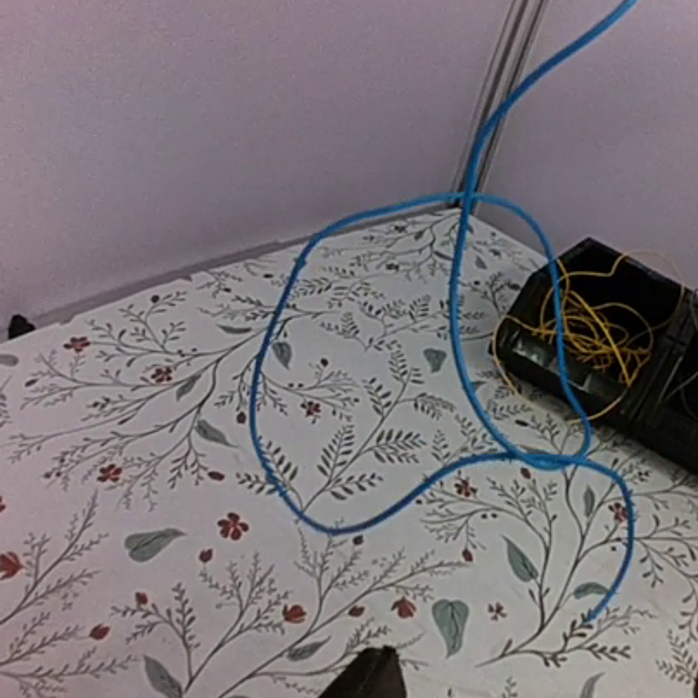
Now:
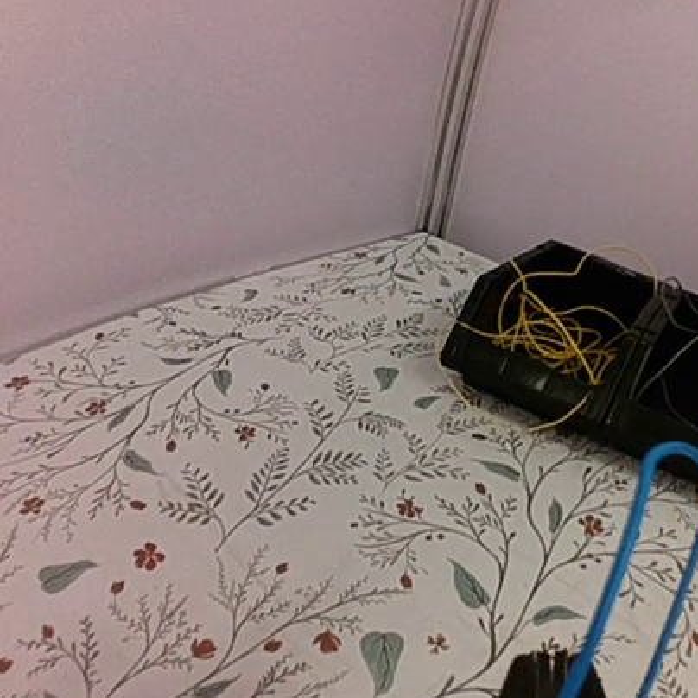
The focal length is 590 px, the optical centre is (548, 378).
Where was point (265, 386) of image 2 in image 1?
[324, 361]
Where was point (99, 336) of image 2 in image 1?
[155, 298]
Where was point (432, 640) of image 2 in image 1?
[492, 608]
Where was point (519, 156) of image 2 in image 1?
[556, 145]
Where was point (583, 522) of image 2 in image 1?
[612, 509]
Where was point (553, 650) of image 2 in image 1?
[591, 620]
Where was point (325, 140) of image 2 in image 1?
[377, 116]
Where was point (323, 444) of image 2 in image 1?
[384, 423]
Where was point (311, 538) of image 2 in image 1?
[382, 512]
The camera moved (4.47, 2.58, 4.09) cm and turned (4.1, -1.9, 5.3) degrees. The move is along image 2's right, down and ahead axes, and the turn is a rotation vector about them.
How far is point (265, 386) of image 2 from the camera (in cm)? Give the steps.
In image 1: (324, 361)
Lens distortion: too large to triangulate
Depth ≈ 36.7 cm
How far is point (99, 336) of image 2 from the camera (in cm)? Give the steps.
In image 1: (155, 298)
Lens distortion: too large to triangulate
Depth ≈ 35.5 cm
